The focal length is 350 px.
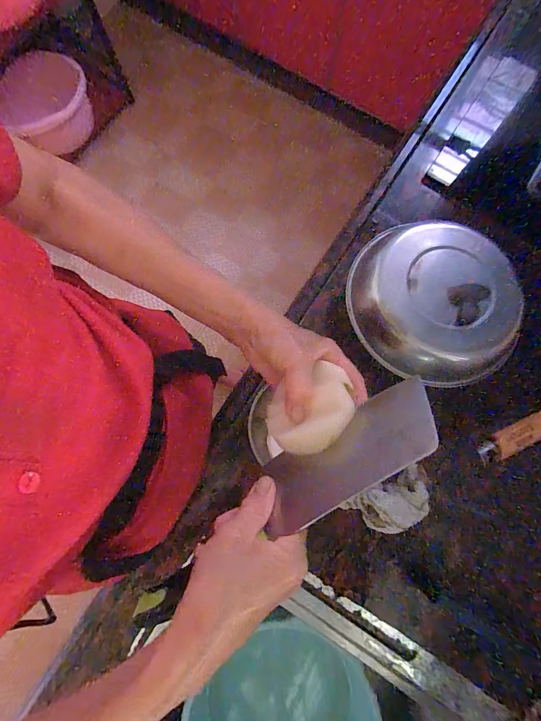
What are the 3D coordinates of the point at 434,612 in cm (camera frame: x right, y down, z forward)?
(19.3, 29.7, 40.7)

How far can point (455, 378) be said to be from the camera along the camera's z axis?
1.258 ft

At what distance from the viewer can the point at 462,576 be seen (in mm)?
406

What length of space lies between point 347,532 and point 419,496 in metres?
0.098

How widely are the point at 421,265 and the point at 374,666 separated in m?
0.470

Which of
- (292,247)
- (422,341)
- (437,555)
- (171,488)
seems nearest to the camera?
(171,488)

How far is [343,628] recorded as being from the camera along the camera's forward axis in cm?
41.0

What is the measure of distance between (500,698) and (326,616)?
202 mm

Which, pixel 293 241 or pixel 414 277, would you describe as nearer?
pixel 414 277

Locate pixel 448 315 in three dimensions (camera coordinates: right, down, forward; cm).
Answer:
(19.0, -4.8, 36.8)

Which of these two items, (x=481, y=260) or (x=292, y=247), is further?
(x=292, y=247)

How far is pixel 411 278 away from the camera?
379 millimetres

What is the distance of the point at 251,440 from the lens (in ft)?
1.102

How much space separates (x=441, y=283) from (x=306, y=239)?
0.219 m

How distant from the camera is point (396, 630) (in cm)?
41.2

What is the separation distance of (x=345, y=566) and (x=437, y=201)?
1.749 feet

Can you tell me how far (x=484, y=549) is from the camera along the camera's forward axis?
0.403m

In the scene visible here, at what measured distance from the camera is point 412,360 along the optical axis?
38.5cm

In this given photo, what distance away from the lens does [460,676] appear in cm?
39.6

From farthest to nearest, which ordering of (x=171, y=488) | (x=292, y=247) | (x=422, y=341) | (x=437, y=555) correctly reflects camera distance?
(x=292, y=247)
(x=437, y=555)
(x=422, y=341)
(x=171, y=488)

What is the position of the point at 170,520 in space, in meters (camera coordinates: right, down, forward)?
(-0.088, 0.141, 0.304)

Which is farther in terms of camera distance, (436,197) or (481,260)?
(436,197)

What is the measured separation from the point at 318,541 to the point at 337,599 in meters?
0.069
